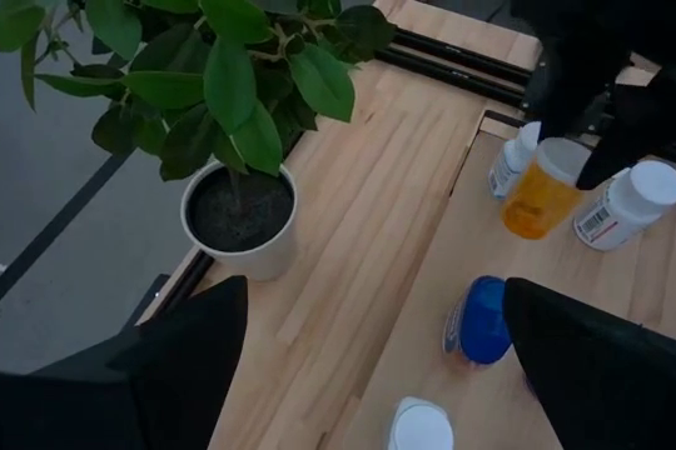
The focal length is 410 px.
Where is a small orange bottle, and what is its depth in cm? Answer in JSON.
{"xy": [542, 199], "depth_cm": 28.0}
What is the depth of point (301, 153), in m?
0.653
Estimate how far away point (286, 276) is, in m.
0.558
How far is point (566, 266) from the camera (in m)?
0.403
